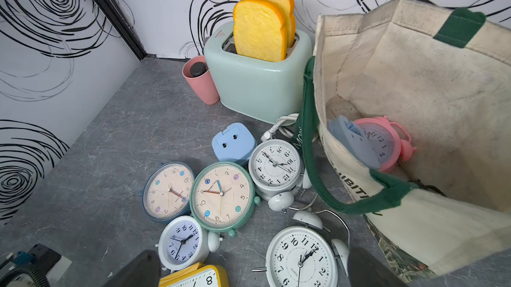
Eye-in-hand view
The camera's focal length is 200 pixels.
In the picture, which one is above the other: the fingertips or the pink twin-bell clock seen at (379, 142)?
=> the pink twin-bell clock seen at (379, 142)
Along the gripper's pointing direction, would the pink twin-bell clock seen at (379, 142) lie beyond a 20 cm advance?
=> yes
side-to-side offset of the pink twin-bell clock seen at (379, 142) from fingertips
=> right by 0.233 m
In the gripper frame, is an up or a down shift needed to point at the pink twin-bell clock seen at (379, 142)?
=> down
